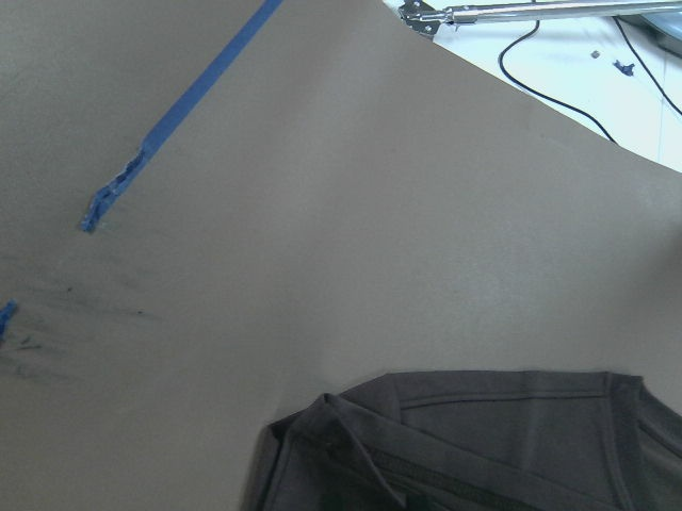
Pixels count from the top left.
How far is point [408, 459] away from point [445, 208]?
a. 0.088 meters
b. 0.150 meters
b
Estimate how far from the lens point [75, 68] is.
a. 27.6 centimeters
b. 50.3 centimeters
a
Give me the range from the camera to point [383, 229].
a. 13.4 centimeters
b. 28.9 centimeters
b
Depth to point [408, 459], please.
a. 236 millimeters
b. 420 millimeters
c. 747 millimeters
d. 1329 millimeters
a
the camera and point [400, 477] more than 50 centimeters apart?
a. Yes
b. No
b
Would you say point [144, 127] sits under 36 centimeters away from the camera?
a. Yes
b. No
a
